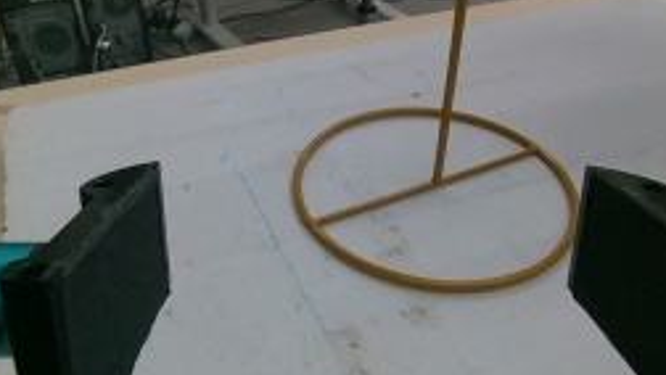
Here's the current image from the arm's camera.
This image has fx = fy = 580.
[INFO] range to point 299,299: 27.1 centimeters
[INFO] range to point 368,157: 36.0 centimeters
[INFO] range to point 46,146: 36.6 centimeters
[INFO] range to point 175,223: 31.2 centimeters
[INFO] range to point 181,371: 24.1 centimeters
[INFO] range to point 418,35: 49.7 centimeters
